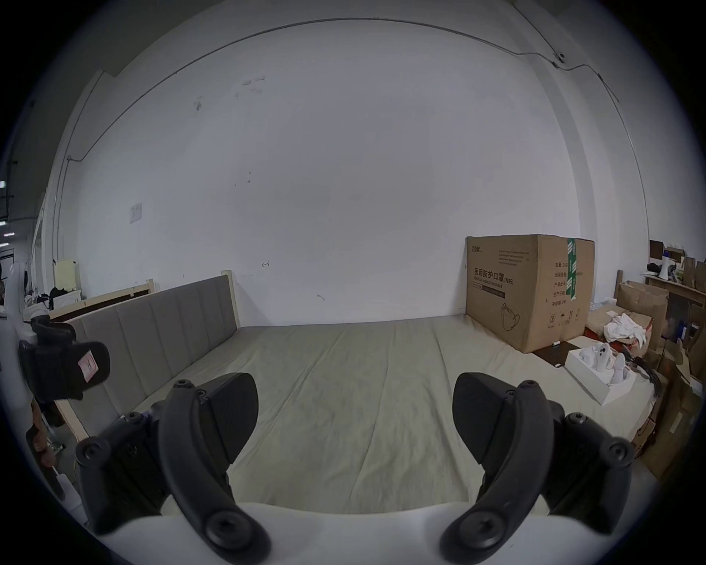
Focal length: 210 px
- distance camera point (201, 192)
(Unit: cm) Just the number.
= 113
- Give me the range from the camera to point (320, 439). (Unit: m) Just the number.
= 0.41
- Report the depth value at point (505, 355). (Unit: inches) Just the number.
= 26
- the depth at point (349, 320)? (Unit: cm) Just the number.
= 125
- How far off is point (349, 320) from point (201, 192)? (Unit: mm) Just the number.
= 1368
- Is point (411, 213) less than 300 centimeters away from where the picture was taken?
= yep
